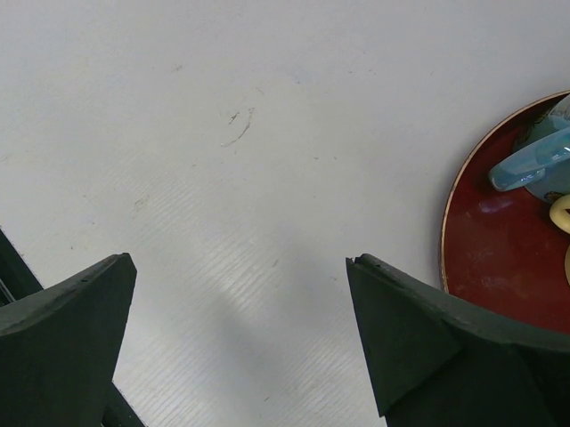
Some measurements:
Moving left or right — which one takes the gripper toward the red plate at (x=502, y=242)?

right

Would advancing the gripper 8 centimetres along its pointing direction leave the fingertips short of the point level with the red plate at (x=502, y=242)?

yes

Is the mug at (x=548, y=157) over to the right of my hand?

yes

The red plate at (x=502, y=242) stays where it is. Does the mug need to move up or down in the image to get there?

down

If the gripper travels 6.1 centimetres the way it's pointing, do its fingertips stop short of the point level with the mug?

yes

